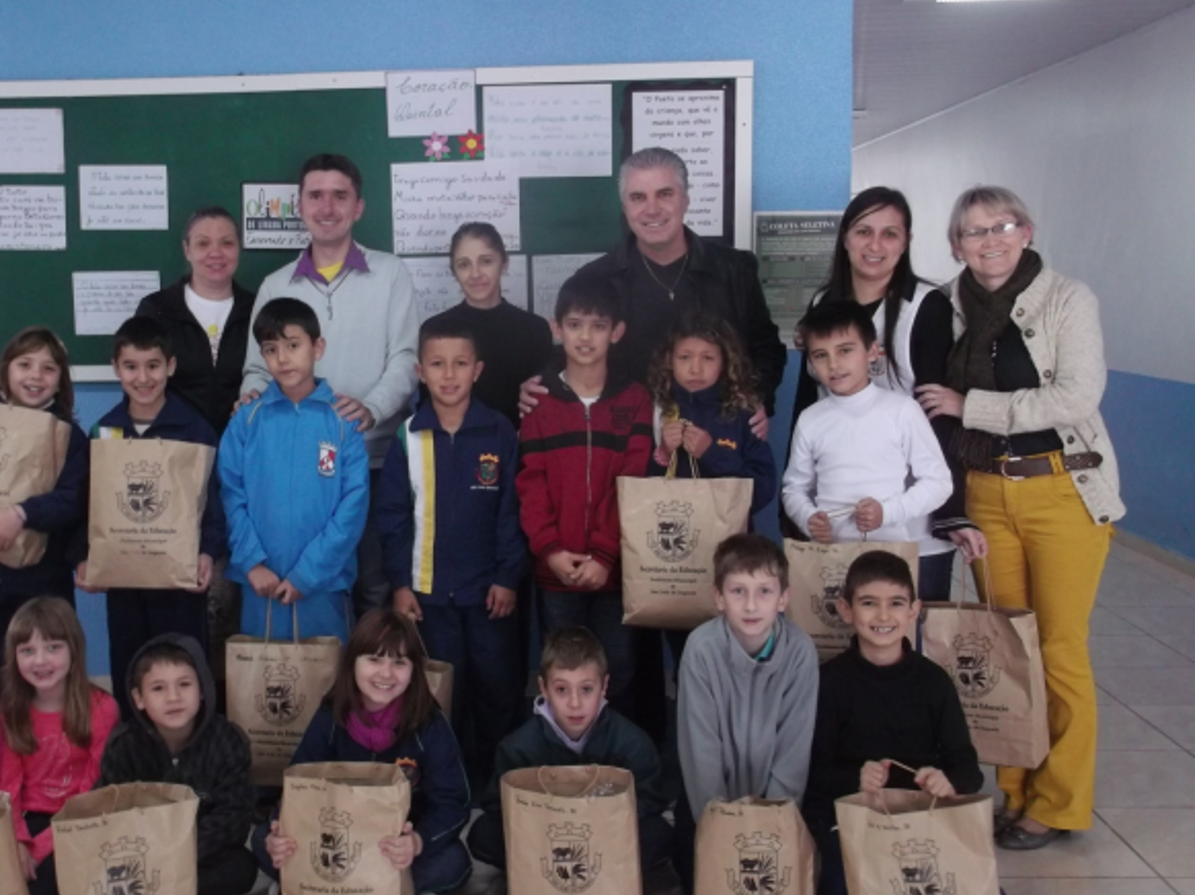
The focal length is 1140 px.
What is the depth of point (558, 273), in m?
3.594
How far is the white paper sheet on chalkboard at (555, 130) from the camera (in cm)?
352.3
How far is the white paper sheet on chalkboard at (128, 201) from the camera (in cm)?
362.5
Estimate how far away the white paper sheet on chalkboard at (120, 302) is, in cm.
367.0
